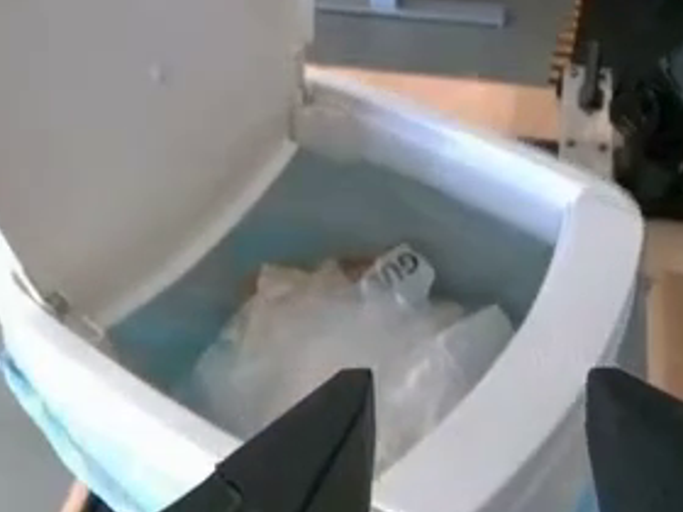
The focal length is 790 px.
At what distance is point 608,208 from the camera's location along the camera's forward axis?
0.30 metres

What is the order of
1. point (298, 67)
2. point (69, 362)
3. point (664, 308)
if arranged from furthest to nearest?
point (664, 308)
point (298, 67)
point (69, 362)

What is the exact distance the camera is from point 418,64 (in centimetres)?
226.9

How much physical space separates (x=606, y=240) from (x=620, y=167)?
1.497 feet

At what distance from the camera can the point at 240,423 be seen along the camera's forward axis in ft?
1.23

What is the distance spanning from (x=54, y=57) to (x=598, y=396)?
0.22 metres

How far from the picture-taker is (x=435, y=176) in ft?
1.20

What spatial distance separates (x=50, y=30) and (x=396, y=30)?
7.376 feet

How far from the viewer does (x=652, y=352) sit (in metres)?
0.62

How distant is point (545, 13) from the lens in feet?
7.86

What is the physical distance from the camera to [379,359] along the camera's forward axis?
0.38m

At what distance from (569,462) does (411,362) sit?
0.12m

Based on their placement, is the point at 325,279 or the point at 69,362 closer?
the point at 69,362

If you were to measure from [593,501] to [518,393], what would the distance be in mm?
61

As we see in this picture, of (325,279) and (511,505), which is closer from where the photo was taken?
(511,505)

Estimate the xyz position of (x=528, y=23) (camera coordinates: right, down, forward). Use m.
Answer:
(0.570, -0.707, 2.363)

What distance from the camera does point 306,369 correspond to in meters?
0.38

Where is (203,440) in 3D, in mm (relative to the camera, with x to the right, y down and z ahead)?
(-43, 58, 254)

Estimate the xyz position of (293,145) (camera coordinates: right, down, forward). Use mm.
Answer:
(-22, -54, 391)

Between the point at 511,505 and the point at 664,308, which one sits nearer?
the point at 511,505

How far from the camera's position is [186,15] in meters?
0.29

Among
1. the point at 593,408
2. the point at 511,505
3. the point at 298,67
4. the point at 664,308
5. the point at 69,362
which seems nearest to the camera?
the point at 593,408

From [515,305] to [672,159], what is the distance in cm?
36.5
